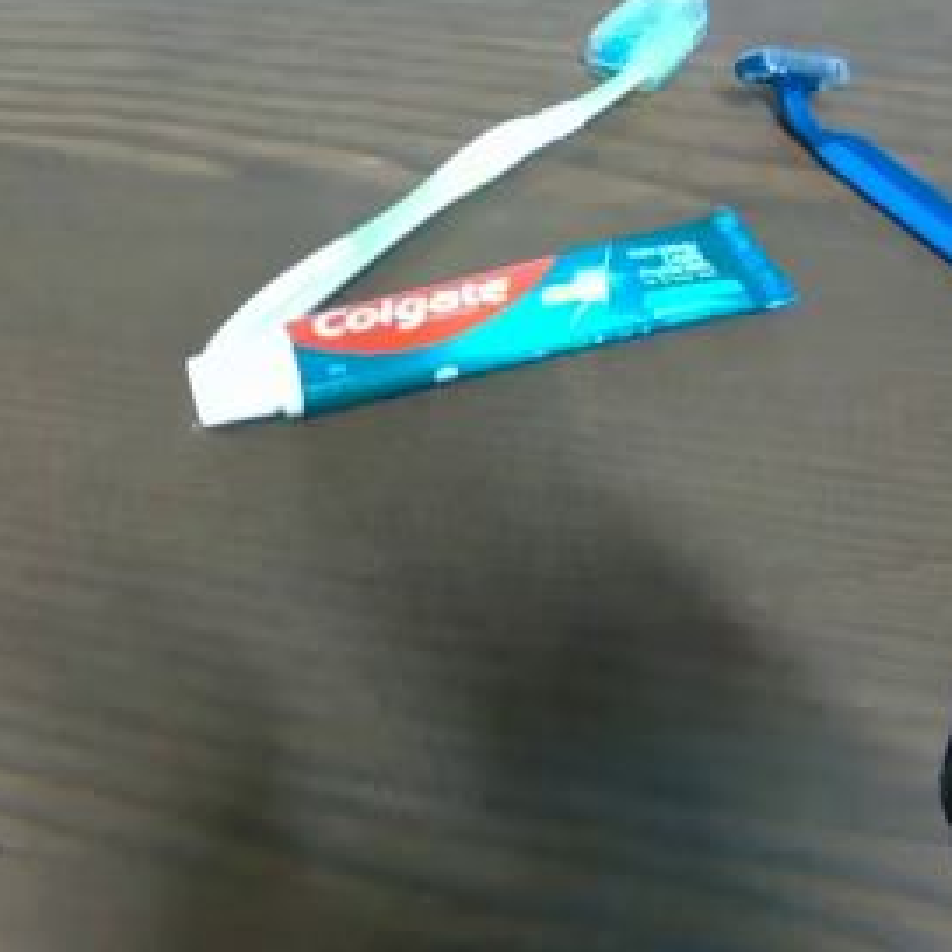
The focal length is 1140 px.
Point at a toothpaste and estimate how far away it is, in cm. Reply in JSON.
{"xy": [666, 278], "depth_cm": 27.5}
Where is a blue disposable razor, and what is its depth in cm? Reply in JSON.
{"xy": [799, 71], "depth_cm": 31.9}
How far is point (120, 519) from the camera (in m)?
0.25
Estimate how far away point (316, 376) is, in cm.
25.6
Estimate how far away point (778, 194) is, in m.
0.31
